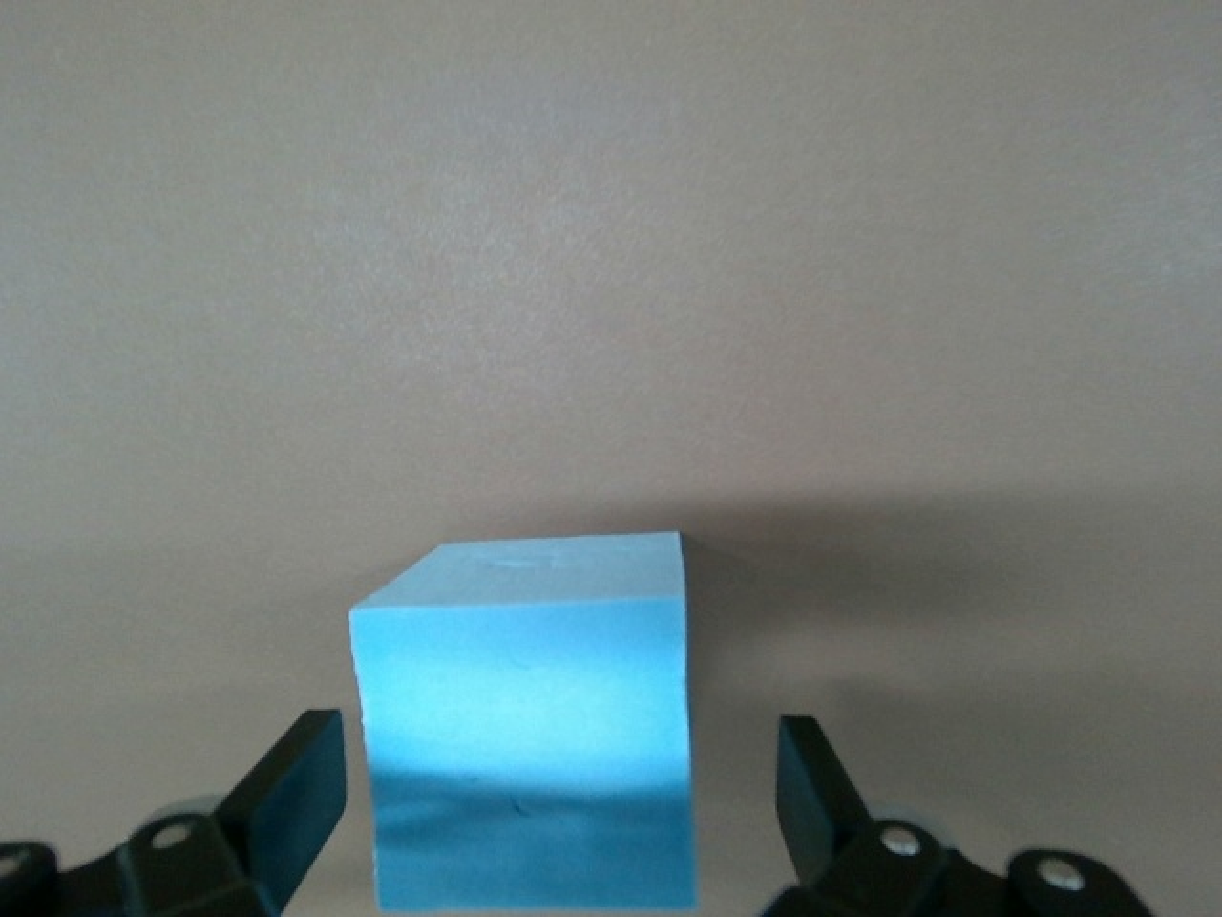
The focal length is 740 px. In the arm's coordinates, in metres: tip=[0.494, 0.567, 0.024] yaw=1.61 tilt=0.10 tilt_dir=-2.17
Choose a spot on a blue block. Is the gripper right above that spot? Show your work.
Blue block: at (524, 663)
Going straight down, the gripper lands at: (567, 730)
Offset right in the image ≈ -0.002 m
Offset up in the image ≈ 0.027 m
Image right, in the arm's axes = (cos(yaw), sin(yaw)) = (cos(1.61), sin(1.61)) = (-0.039, 0.999)
Image up, in the arm's axes = (-sin(yaw), cos(yaw)) = (-0.999, -0.039)
Move = offset right · image right + offset up · image up = -0.002 · (-0.039, 0.999) + 0.027 · (-0.999, -0.039) = (-0.027, -0.003) m
New position = tip + move = (0.494, 0.567) + (-0.027, -0.003) = (0.467, 0.564) m
Distance to move = √((-0.027)² + (-0.003)²) = 0.027 m
Lined up (within 0.02 m)? 0.027 ≥ 0.02, so no
